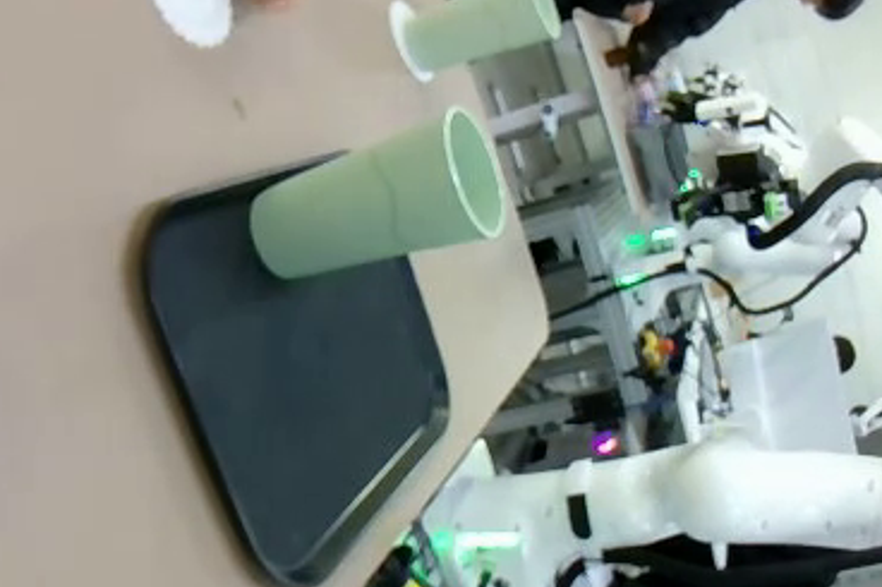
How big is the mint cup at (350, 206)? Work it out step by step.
True span: about 17.2 cm
Opposite edges: (253, 233), (496, 167)
Span in the image = sqrt((496 - 253)^2 + (233 - 167)^2) = 252 px
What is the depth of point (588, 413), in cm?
267.4
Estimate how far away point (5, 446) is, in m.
0.377
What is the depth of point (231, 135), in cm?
59.8
